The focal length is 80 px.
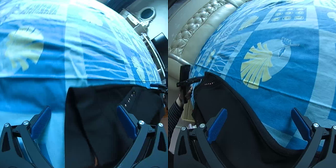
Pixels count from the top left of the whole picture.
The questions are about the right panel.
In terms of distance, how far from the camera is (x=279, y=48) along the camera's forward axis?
148mm

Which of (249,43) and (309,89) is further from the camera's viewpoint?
(249,43)

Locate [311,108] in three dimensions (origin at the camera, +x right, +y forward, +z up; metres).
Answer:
(0.081, 0.083, -0.034)

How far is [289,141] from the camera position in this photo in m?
0.084

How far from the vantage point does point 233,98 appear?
0.171m

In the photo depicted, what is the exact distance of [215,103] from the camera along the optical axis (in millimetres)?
195

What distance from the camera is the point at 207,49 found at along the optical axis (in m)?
0.589

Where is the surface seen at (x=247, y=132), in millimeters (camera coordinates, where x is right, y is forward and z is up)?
(-9, 122, -86)

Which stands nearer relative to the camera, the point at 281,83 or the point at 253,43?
the point at 281,83

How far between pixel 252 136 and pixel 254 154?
35mm

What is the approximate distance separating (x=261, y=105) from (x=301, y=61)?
0.103 m

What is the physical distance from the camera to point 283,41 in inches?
5.86

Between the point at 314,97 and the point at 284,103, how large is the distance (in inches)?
1.84

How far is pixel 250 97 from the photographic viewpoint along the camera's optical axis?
0.491ft

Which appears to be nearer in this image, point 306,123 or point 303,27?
point 306,123

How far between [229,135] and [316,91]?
17.5cm

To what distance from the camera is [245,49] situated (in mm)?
216
